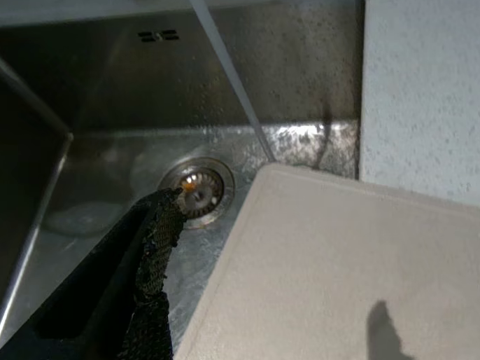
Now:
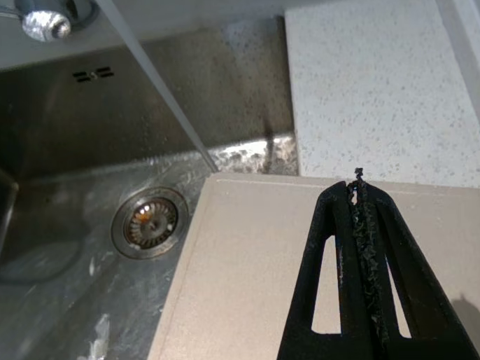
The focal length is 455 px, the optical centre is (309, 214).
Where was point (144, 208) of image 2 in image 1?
[191, 177]
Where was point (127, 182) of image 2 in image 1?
[178, 148]
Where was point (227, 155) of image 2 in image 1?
[280, 134]
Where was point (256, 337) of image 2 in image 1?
[290, 349]
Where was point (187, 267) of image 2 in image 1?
[229, 261]
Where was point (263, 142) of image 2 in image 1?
[320, 126]
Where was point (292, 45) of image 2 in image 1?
[370, 33]
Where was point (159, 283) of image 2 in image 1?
[199, 255]
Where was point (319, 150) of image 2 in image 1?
[384, 154]
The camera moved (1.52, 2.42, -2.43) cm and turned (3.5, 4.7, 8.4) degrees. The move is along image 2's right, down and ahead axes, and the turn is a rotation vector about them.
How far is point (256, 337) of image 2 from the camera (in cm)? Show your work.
Same point in image 1: (290, 349)
Lens distortion: small
With the camera's turn undone = (290, 349) rotated by (-3.5, -4.7, -8.4) degrees = (274, 385)
Disparity in y = 385 - 337 = 48 px
Pixels from centre = 385 - 214 = 171 px
Depth = (focal length * move down - pixels from centre * move ahead) / disparity = (455 * 2.42 - 171 * (-2.43)) / 48 = (1101.1 - (-415.53)) / 48 = 1516.63 / 48 = 31.6 cm
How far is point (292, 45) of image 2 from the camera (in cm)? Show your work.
Same point in image 1: (370, 33)
Lens distortion: small
With the camera's turn undone = (370, 33) rotated by (-3.5, -4.7, -8.4) degrees = (307, 61)
Disparity in y = 61 - 45 = 16 px
Pixels from centre = 61 - 214 = -153 px
Depth = (focal length * move down - pixels from centre * move ahead) / disparity = (455 * 2.42 - (-153) * (-2.43)) / 16 = (1101.1 - 371.79) / 16 = 729.31 / 16 = 45.6 cm
